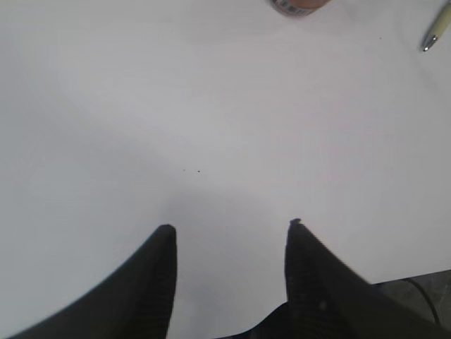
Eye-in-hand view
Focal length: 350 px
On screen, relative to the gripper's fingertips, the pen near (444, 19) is higher.
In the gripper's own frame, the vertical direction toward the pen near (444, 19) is up.
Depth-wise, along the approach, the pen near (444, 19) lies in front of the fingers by 26.1 cm.
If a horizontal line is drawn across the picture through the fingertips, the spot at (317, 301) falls below it.
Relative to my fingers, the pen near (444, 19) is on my right.
